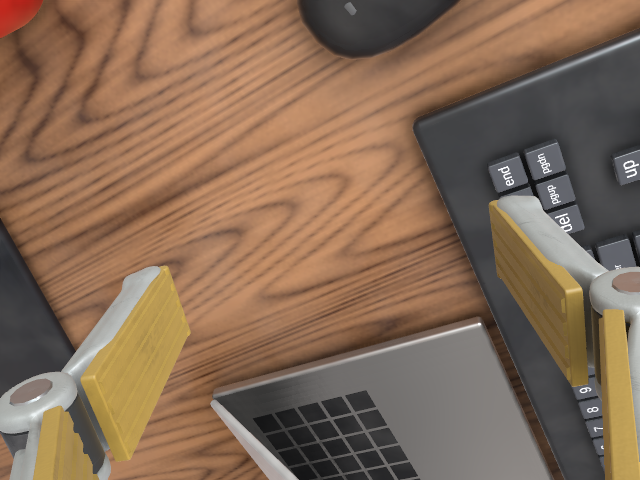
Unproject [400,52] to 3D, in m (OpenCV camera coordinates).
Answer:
(0.040, -0.094, 0.303)

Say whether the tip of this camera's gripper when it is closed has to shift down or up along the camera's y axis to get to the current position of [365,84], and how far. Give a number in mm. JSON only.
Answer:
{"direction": "up", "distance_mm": 95}

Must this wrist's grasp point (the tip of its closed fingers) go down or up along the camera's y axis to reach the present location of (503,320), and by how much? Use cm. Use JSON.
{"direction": "down", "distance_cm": 3.5}

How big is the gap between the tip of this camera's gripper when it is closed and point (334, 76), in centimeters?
17.3

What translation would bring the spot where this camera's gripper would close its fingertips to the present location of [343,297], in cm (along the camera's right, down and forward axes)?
(1.2, 2.3, 22.1)

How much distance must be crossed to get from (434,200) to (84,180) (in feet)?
0.690

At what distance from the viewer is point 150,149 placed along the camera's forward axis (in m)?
0.351

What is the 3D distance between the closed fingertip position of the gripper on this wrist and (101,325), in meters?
0.062

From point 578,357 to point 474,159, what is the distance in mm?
199

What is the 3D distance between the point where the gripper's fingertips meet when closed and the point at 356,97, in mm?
172

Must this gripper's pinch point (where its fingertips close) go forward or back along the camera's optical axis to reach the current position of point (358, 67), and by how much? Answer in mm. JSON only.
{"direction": "forward", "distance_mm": 138}

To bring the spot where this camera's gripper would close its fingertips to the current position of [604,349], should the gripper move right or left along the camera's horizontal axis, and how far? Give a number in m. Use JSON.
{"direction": "right", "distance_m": 0.045}

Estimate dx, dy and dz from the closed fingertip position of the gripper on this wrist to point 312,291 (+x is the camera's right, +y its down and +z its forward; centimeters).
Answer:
(-0.8, 1.9, 22.1)

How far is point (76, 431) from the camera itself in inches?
5.08

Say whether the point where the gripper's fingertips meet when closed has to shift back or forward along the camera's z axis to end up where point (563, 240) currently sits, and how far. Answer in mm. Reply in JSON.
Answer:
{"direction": "back", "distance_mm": 30}

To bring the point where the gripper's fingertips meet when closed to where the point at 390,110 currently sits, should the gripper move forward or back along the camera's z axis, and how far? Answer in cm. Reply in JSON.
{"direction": "forward", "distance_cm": 14.8}

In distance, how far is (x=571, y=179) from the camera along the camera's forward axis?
312 mm

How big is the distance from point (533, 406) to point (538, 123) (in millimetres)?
203

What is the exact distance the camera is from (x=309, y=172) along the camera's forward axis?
1.136ft

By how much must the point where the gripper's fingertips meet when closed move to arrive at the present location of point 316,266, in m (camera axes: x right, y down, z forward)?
(-0.006, 0.003, 0.210)
